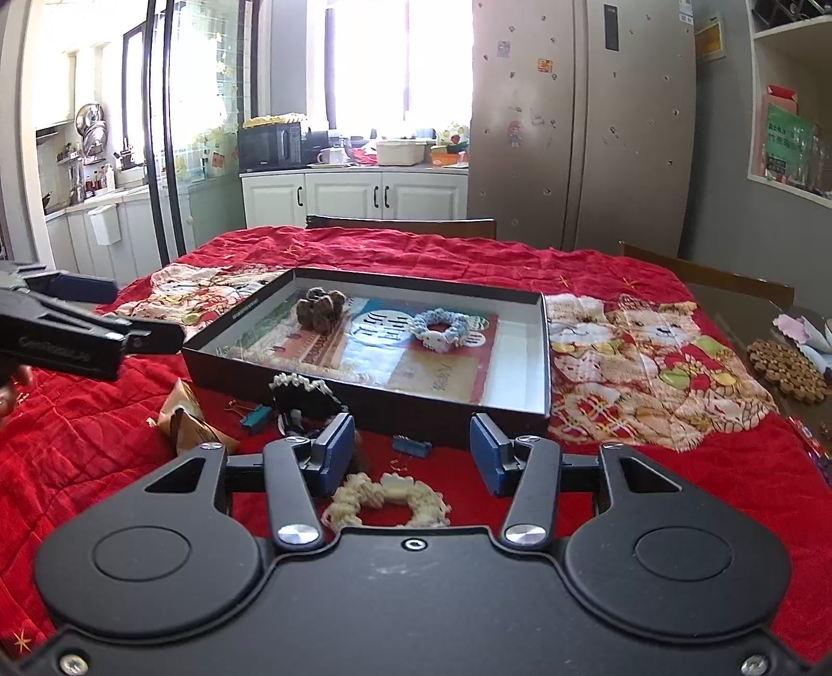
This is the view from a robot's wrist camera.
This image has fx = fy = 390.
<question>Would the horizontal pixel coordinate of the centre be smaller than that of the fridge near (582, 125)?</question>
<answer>yes</answer>
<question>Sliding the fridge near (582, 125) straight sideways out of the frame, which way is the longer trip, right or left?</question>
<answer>left</answer>
